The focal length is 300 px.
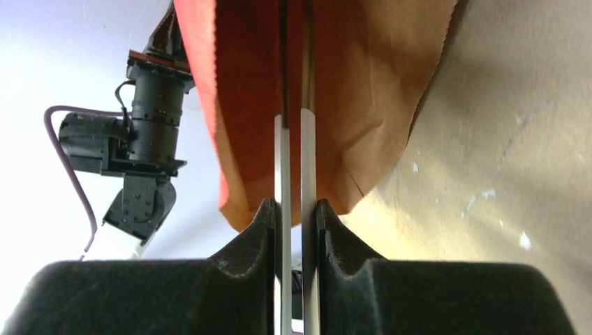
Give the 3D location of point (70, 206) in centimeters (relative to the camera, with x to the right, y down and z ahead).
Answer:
(-45.3, 6.8, 58.2)

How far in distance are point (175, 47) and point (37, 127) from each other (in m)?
0.35

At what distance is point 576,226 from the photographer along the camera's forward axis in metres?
0.09

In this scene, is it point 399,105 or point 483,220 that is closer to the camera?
point 483,220

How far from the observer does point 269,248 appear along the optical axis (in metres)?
0.09

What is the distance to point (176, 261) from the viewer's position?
3.5 centimetres

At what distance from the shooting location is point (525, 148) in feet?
0.33

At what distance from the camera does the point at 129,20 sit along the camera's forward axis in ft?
1.56

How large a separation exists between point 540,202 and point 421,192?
0.08 m

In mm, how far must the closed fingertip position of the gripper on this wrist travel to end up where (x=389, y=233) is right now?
132

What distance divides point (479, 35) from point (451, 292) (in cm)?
10.5

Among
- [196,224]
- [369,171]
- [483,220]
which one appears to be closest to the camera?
[483,220]

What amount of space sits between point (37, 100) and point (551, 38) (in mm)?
653

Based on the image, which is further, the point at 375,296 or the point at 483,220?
the point at 483,220

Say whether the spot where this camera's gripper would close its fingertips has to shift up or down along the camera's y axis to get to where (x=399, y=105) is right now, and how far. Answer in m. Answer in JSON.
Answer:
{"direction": "up", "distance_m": 0.051}

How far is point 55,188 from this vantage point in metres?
0.56

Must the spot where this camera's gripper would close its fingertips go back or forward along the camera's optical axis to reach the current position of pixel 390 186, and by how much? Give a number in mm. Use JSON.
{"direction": "forward", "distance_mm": 70}

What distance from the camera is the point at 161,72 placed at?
0.36 m

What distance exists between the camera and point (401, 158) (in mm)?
189

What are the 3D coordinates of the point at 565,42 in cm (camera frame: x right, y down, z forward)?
(7.0, -3.4, 7.9)

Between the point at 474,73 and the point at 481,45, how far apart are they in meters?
0.01

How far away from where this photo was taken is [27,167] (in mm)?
530

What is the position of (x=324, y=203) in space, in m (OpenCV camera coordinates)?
(0.010, 0.014, 0.130)

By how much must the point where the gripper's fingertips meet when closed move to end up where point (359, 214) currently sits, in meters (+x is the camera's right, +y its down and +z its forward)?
(0.063, 0.030, 0.170)

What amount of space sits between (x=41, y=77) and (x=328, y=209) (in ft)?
1.90

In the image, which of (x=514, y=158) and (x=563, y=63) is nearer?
(x=563, y=63)

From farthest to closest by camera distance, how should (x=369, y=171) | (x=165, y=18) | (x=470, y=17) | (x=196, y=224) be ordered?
1. (x=196, y=224)
2. (x=165, y=18)
3. (x=369, y=171)
4. (x=470, y=17)
